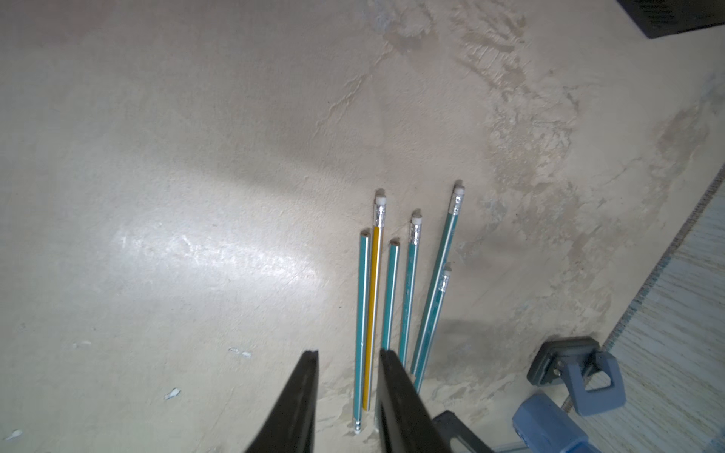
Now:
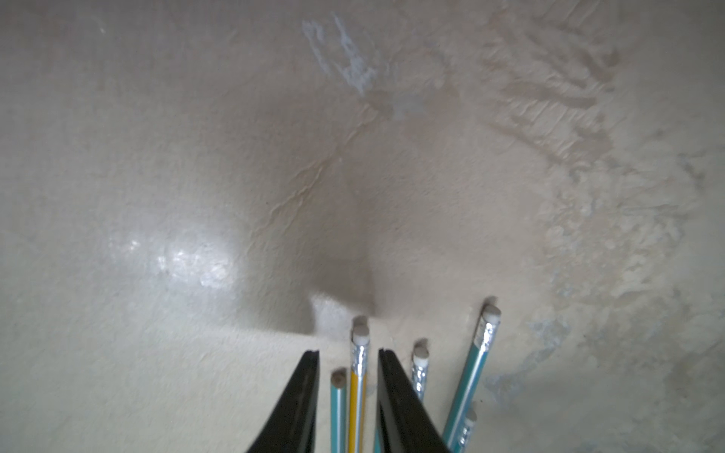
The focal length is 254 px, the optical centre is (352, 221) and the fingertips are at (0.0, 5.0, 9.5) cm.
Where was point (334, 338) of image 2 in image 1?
[364, 204]
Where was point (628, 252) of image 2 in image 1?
[539, 153]
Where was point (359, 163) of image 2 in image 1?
[382, 79]
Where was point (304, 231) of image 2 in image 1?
[348, 124]
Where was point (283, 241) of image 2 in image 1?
[336, 129]
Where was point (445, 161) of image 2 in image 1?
[430, 81]
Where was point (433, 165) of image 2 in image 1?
[424, 84]
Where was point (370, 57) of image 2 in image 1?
[390, 11]
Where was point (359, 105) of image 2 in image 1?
[383, 41]
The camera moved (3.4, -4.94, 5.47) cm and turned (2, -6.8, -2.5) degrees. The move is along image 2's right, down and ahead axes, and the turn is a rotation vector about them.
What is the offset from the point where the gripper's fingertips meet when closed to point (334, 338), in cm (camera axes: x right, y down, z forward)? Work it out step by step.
Match in image 1: (364, 204)
Lens distortion: small
Corrected for the turn = (364, 204) rotated by (-2, 6.8, 2.5) degrees = (395, 214)
Shift in y = 214 - 338 = -124 px
Pixels from centre = 214 - 221 = -7 px
Depth = (focal length * move down - pixels from centre * move ahead) / shift = (254 * (-4.94) - (-7) * 5.47) / (-124) = (-1254.76 - (-38.29)) / (-124) = -1216.47 / (-124) = 9.8 cm
Right of the camera ~ -0.7 cm
Down from the camera ~ 4.2 cm
From the fingertips = (right, down, depth) - fingertips = (-0.7, 4.2, 9.8) - (0.0, 5.0, 9.5) = (-0.7, -0.8, 0.3) cm
Would closing now pinch that exact spot? maybe
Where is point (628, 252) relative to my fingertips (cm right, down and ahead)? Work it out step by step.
Match in image 1: (539, 153)
Lens distortion: small, but non-square pixels can throw off triangulation
Depth ~ 12.3 cm
Right of the camera = (x - centre x) * depth / focal length = (628 - 352) * 12.3 / 254 = 13.4 cm
Down from the camera = (y - centre y) * depth / focal length = (252 - 221) * 12.3 / 254 = 1.5 cm
From the fingertips = (right, down, depth) - fingertips = (13.4, 1.5, 12.3) - (0.0, 5.0, 9.5) = (13.4, -3.5, 2.8) cm
Would closing now pinch that exact spot? no
